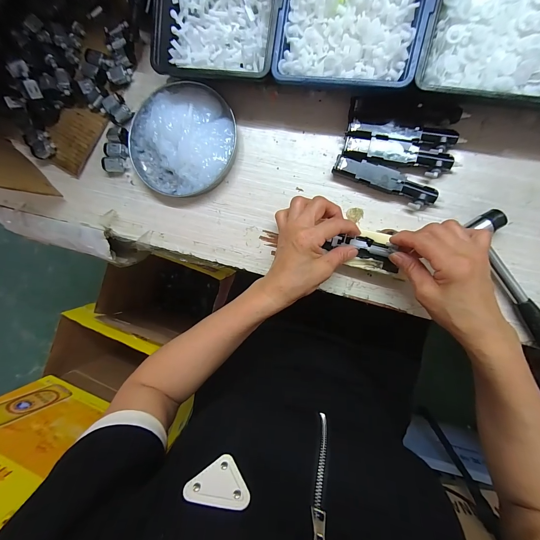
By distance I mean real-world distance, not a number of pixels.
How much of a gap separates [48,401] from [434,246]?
0.842 m

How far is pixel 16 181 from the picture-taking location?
1.107ft

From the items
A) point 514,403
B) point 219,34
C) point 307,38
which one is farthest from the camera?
point 219,34

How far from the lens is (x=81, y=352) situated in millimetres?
879

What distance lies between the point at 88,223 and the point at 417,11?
46.4 cm

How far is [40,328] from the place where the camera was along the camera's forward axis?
1.228 m

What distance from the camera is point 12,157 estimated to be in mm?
368

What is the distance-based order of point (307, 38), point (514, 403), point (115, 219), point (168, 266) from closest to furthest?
point (514, 403) → point (307, 38) → point (115, 219) → point (168, 266)

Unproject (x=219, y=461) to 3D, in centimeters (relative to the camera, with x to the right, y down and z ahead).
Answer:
(-3.5, 13.4, 18.5)

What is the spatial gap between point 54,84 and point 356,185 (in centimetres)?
42.3

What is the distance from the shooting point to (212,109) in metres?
0.343

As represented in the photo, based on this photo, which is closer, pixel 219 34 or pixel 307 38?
pixel 307 38

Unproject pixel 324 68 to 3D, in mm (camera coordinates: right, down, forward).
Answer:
(57, -211, 277)

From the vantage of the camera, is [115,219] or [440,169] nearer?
[440,169]

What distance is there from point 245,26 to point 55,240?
39.4cm

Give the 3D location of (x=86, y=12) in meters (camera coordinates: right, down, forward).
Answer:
(-0.254, -0.357, 0.366)

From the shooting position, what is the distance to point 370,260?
0.996 ft

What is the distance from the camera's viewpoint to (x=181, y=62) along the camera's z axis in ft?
1.036

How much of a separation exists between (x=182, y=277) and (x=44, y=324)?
2.823 ft

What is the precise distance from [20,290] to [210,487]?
156.7 cm

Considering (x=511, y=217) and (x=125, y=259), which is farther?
(x=125, y=259)

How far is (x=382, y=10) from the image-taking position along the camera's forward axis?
259 millimetres

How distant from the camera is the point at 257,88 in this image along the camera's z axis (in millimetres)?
340
